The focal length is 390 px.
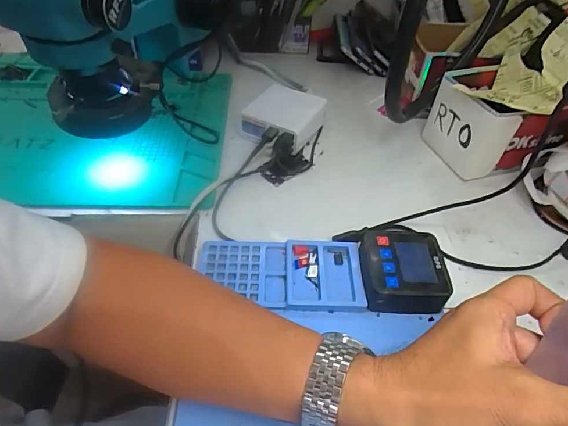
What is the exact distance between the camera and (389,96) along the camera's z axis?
430 mm

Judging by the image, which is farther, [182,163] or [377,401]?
[182,163]

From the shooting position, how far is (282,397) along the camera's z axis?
0.23 meters

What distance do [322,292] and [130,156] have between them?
300 millimetres

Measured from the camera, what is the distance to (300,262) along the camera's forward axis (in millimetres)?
369

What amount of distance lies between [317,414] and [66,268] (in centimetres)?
19.0

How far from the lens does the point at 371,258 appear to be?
1.134 ft

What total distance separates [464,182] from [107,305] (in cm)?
41.9

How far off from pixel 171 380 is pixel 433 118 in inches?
17.32

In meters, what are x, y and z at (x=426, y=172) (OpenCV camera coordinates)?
(0.178, -0.050, 0.493)

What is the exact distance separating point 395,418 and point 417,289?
5.50 inches

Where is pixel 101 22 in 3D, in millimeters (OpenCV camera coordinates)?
(-137, -143, 291)

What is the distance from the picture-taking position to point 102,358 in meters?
0.28

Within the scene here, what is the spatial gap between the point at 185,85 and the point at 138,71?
0.18 m

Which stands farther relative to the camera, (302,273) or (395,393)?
(302,273)

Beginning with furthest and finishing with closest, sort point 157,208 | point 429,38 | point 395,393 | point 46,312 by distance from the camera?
point 429,38
point 157,208
point 46,312
point 395,393

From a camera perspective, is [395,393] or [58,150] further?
[58,150]

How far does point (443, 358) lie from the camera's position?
0.692 ft

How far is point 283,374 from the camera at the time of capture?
229 mm

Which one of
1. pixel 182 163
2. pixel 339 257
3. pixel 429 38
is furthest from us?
pixel 429 38

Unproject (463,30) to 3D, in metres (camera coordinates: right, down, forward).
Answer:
(0.261, -0.267, 0.580)

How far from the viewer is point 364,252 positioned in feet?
1.16

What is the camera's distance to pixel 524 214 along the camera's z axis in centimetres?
45.3
